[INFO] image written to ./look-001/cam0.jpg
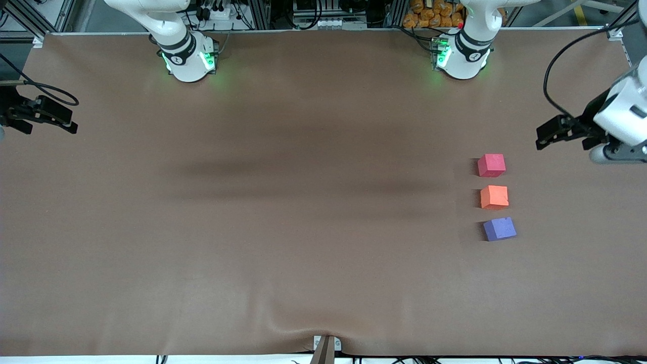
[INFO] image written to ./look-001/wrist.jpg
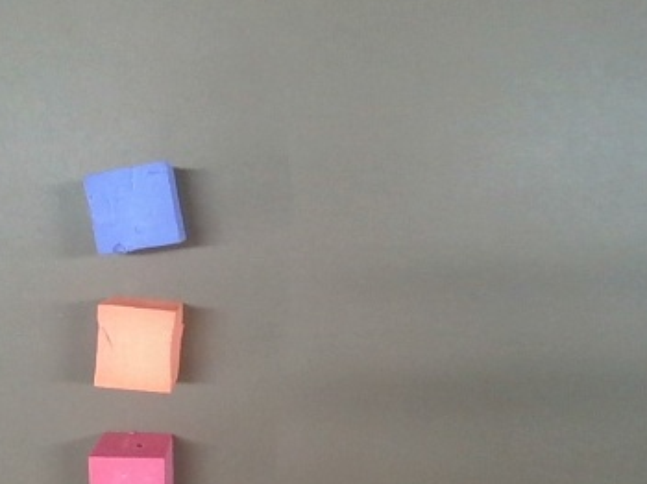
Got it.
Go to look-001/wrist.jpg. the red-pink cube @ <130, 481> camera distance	22 inches.
